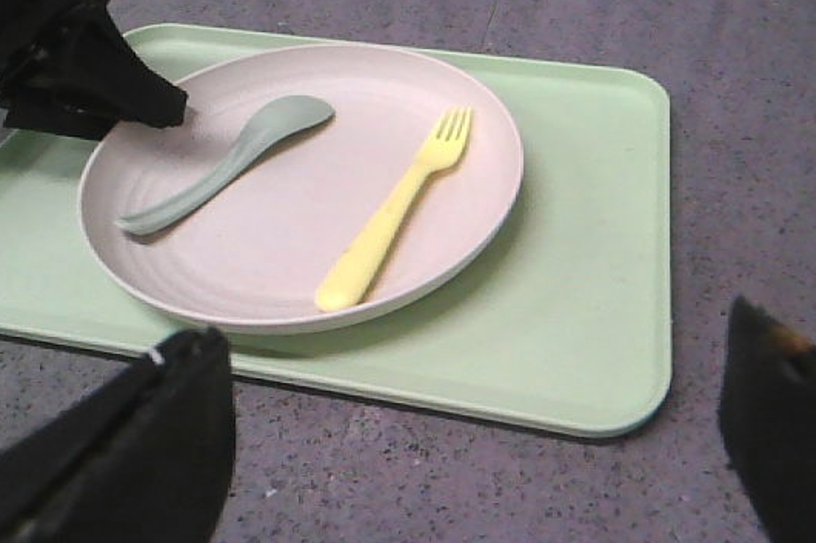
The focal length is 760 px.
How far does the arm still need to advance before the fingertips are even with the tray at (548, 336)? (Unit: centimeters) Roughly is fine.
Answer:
19 cm.
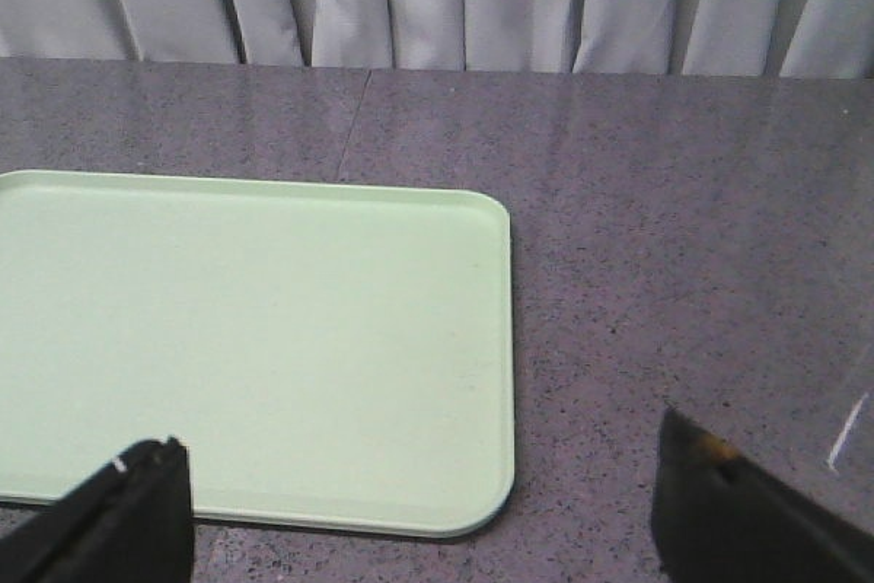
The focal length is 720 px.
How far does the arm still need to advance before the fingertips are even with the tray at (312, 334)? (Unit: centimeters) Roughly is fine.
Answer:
27 cm.
